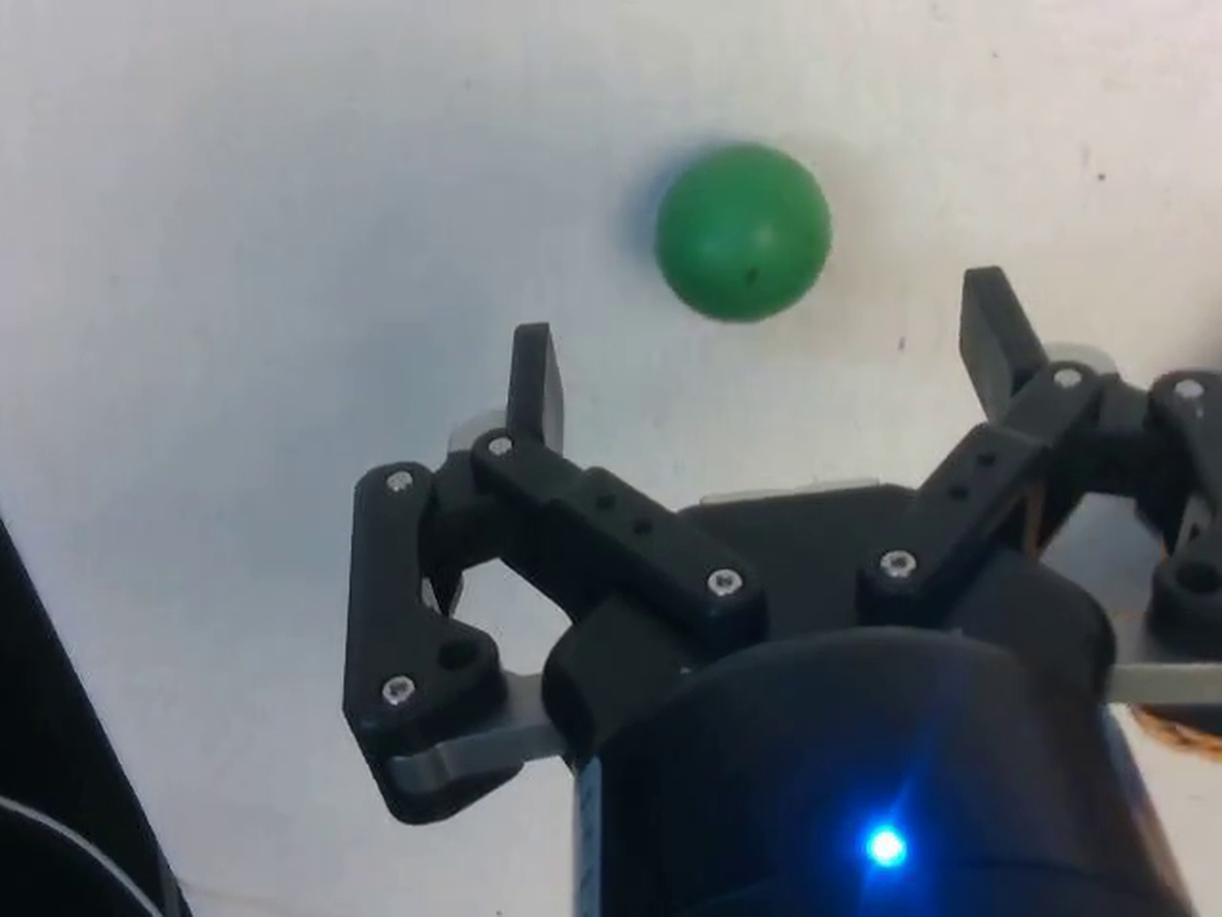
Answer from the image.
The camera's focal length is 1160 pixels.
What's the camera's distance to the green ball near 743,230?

277 mm

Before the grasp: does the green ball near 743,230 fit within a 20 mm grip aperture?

no

